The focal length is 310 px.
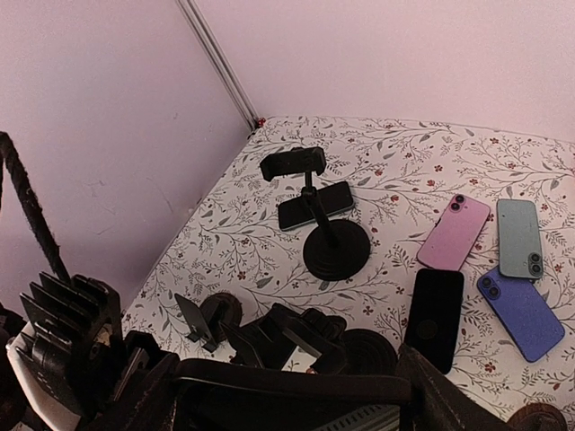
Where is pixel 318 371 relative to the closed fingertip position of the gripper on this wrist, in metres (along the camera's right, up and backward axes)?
(0.018, -0.051, -0.089)

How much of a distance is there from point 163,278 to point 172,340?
0.156m

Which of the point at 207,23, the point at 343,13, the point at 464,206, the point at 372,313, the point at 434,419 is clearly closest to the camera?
the point at 434,419

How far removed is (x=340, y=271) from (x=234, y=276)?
0.201m

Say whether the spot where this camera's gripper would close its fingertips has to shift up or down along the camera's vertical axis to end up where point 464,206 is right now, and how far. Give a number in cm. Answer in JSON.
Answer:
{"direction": "up", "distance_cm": 6.3}

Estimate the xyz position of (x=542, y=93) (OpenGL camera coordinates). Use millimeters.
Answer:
(469, 221, -400)

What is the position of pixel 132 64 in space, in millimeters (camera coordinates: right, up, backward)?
(-349, 335, -569)

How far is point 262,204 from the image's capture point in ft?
2.097

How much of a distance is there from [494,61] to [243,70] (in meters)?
0.610

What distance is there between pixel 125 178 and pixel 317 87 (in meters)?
0.500

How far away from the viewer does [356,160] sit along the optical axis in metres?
0.617

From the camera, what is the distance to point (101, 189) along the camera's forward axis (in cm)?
58.3

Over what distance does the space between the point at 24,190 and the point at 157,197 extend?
66.1 centimetres

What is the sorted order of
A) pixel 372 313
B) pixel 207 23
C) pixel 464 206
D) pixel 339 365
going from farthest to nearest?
pixel 207 23 → pixel 464 206 → pixel 372 313 → pixel 339 365

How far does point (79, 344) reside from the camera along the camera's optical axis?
6.4 cm

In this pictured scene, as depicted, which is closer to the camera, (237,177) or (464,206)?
(464,206)

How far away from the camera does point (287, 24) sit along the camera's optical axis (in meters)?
0.583

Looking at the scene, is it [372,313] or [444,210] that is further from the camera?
[444,210]

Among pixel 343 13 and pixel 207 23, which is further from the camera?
pixel 207 23

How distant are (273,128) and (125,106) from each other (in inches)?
15.47

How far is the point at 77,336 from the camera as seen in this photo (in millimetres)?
64

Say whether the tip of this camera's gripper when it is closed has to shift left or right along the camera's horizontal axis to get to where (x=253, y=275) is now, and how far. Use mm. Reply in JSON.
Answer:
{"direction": "left", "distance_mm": 63}

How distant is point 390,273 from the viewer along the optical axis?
0.437 metres

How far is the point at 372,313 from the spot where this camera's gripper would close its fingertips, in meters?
0.350

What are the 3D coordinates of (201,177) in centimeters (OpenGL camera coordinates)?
(-23.5, 9.9, -80.7)

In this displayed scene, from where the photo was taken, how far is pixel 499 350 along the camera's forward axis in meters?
0.302

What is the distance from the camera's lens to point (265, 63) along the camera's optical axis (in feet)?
2.323
